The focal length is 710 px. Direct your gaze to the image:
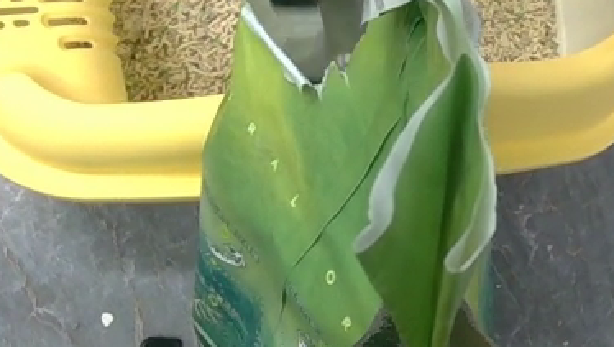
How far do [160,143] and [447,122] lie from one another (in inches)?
9.45

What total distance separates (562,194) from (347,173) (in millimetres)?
298

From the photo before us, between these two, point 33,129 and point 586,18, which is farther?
point 586,18

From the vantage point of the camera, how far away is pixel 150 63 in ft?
1.430

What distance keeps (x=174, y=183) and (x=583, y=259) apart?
0.257 m

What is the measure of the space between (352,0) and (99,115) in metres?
0.166

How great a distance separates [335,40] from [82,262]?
0.267 meters

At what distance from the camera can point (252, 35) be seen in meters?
0.213

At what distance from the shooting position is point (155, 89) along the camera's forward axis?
17.11 inches

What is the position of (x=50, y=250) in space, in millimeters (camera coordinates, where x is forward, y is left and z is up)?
(417, 137, -43)

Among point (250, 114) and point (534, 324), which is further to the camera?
point (534, 324)

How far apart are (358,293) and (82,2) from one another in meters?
0.244

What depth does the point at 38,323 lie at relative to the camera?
0.407 meters

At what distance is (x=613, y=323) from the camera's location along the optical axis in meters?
0.421

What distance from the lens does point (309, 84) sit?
197 millimetres

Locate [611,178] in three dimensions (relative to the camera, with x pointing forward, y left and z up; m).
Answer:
(0.445, -0.203, -0.003)

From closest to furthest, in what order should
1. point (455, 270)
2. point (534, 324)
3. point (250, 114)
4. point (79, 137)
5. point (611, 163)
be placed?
1. point (455, 270)
2. point (250, 114)
3. point (79, 137)
4. point (534, 324)
5. point (611, 163)

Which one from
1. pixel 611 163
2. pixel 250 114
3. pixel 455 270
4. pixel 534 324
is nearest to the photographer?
pixel 455 270

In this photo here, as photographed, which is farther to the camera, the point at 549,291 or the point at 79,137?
the point at 549,291

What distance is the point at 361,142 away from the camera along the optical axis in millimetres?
179

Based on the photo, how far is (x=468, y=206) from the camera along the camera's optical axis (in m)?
0.098

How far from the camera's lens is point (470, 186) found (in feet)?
0.323

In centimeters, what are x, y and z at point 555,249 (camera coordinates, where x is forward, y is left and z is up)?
(43.1, -15.9, -4.8)
